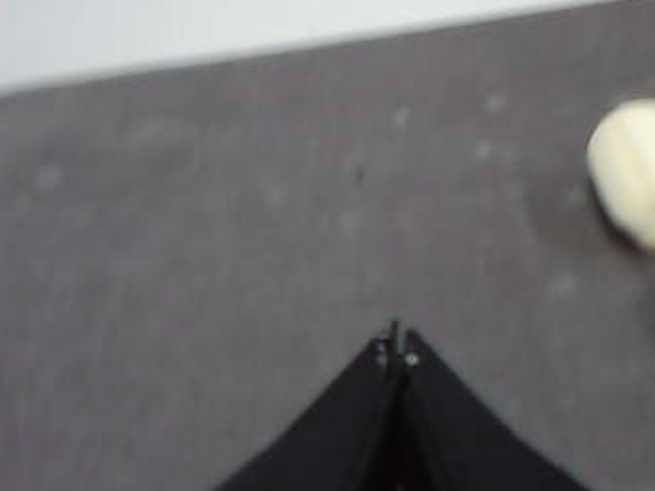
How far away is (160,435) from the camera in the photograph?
1.174ft

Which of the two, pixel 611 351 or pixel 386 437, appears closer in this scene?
pixel 386 437

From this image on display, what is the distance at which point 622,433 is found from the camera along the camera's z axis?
31.0 centimetres

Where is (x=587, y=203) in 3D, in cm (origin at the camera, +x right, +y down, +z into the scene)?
(13.4, -2.1, 44.8)

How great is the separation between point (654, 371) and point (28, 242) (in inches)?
13.92

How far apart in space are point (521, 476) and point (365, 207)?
403 mm

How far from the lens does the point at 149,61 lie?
2.505 ft

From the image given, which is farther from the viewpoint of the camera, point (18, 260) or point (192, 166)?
point (192, 166)

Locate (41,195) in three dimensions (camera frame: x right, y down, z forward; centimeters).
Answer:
(-18.0, -3.2, 57.8)

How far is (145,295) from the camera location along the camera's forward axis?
45.0 centimetres

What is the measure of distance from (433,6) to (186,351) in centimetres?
43.4

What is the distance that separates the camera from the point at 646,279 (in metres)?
0.384

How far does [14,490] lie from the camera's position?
349mm

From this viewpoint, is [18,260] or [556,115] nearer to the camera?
[18,260]

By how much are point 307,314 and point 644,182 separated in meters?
0.163

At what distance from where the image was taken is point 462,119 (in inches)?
22.22

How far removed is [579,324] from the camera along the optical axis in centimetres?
36.6

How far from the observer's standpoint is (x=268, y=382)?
372mm

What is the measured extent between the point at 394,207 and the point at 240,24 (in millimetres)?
328

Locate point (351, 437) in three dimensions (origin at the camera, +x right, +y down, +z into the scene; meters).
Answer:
(0.003, 0.021, 0.098)

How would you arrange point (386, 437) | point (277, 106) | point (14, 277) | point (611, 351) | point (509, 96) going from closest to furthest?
1. point (386, 437)
2. point (611, 351)
3. point (14, 277)
4. point (509, 96)
5. point (277, 106)

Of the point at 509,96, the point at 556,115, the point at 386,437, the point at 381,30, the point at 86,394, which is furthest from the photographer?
the point at 381,30

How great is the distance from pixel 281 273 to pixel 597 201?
0.545 feet
